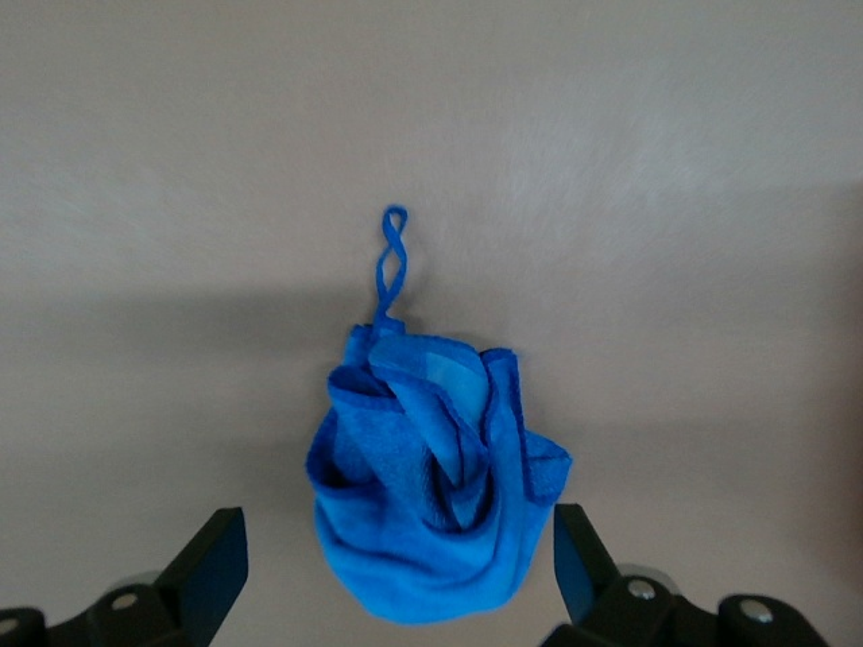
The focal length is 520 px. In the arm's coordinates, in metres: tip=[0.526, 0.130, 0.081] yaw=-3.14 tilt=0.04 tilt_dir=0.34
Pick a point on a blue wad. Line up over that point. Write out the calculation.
Blue wad: pixel (432, 477)
Spot straight below the gripper: (411, 456)
Error right in the image ≈ 0.008 m
Error up in the image ≈ -0.010 m
Image right, in the arm's axes = (cos(yaw), sin(yaw)) = (cos(-3.14), sin(-3.14)) = (-1.000, -0.002)
Image up, in the arm's axes = (-sin(yaw), cos(yaw)) = (0.002, -1.000)
Move = error right × image right + error up × image up = 0.008 × (-1.000, -0.002) + (-0.010) × (0.002, -1.000) = (-0.008, 0.010) m
Goal = tip + move = (0.526, 0.130) + (-0.008, 0.010) = (0.518, 0.140) m
Length of the move = √((-0.008)² + 0.010²) = 0.013 m
Lined up already (within 0.02 m)? 0.013 < 0.02, so yes
